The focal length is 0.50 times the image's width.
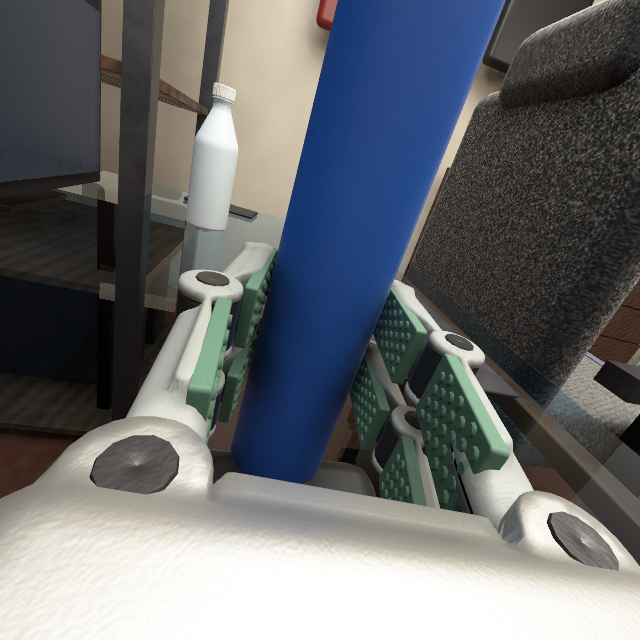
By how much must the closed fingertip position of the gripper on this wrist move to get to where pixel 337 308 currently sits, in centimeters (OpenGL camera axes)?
(0.7, 1.0, 2.2)

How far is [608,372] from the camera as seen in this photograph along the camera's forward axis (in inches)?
20.92

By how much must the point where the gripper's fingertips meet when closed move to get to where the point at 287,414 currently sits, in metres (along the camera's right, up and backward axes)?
(-0.010, -0.029, 0.004)

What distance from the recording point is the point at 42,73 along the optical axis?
396 millimetres

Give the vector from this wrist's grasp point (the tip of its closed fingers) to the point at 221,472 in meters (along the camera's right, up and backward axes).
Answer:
(-0.040, -0.058, -0.012)

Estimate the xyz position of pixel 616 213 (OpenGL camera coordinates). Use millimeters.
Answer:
(416, 149, -466)

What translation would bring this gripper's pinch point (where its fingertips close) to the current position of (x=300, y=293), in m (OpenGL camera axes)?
(-0.004, 0.015, 0.022)

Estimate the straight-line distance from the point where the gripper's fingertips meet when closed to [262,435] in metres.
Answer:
0.04

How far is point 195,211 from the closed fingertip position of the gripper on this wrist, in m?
0.52

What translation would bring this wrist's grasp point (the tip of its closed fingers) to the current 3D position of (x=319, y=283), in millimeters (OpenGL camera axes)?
(2, 18, 25)

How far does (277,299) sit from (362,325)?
0.100ft

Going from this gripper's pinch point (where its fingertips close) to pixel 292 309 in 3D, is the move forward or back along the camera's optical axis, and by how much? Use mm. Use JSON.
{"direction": "back", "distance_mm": 18}

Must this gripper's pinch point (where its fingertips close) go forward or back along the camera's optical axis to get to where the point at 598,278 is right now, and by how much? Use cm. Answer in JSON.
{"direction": "forward", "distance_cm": 35.5}

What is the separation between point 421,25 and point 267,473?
0.499ft

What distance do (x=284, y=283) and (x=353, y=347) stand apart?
0.108 ft

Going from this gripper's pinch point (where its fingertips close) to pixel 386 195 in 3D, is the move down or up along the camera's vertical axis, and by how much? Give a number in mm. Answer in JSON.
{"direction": "up", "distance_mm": 41}

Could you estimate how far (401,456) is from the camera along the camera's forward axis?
0.10 meters

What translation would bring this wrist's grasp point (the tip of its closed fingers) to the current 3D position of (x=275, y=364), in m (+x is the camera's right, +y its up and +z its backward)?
(-0.014, -0.010, 0.009)

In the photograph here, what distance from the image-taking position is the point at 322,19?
1322mm

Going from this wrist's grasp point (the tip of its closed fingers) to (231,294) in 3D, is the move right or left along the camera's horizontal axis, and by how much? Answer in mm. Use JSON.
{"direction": "left", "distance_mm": 20}
